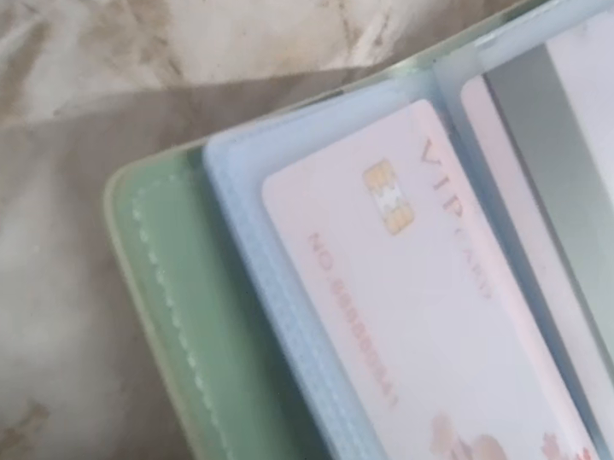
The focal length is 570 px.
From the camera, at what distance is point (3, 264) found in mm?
91

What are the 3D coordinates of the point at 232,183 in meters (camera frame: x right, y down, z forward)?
(-0.011, -0.006, 0.084)

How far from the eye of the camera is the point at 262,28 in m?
0.12

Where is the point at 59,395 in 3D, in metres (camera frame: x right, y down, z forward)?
(-0.040, 0.025, 0.091)

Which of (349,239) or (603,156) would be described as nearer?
(349,239)

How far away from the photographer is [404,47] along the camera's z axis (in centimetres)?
13.2

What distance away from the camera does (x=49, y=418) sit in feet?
0.29

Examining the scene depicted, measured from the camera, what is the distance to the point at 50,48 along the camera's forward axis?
9.9cm

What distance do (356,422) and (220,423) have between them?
19 millimetres

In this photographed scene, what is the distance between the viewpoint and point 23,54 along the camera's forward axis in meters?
0.10

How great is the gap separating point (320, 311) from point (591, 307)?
2.72 inches

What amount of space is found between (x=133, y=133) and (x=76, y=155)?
0.01 meters

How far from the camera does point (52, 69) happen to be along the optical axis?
98mm

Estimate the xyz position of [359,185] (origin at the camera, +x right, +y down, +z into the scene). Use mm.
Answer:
(8, -7, 97)

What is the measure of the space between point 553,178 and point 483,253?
2.1 centimetres

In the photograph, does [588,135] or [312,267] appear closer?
[312,267]

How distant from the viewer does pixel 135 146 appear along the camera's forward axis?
102 millimetres

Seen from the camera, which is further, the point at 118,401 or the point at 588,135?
the point at 588,135

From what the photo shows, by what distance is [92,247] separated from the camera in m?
0.10

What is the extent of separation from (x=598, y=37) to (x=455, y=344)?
64 mm
